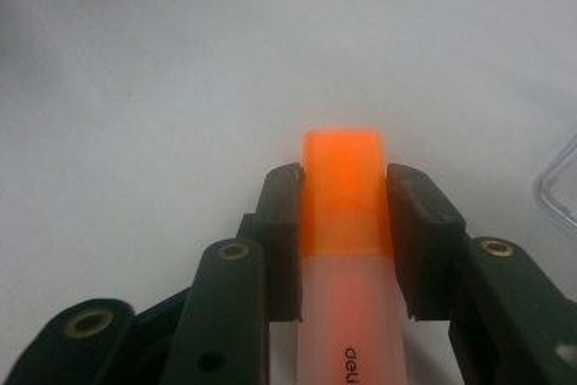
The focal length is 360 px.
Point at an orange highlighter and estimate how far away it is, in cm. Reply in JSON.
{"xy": [344, 240], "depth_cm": 8.0}
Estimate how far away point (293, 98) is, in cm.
13.3
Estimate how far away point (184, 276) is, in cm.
10.1
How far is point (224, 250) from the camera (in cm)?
7.1
